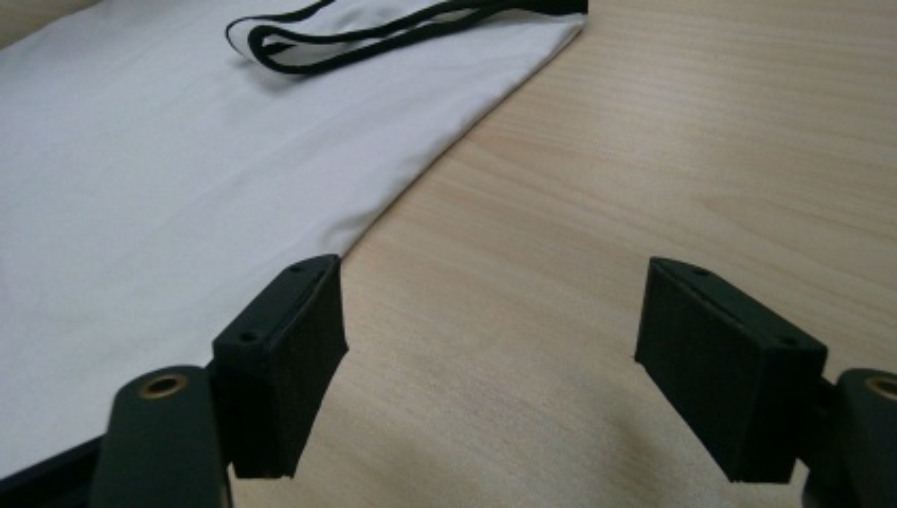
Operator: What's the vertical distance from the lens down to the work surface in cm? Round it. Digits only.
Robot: 12
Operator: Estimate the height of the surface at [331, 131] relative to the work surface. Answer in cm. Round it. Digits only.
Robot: 0
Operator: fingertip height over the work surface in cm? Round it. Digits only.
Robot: 3
